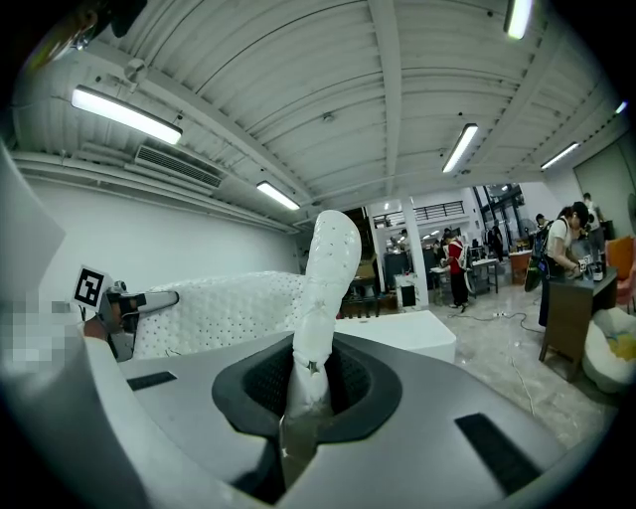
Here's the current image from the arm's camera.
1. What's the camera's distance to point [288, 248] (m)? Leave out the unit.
4.87
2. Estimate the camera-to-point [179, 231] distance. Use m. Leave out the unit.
1.96
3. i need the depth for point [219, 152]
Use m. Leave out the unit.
1.54
